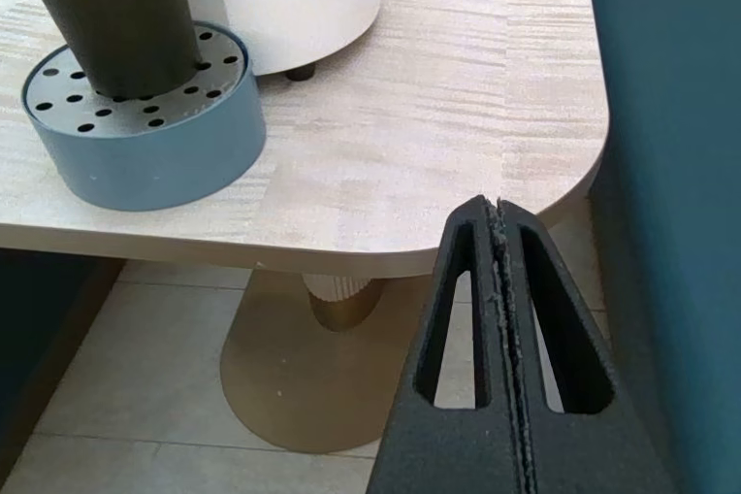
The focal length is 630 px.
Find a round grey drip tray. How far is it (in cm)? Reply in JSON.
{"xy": [148, 151], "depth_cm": 31.6}
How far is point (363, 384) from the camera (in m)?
1.06
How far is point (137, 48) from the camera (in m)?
0.32
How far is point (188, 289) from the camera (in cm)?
121.2
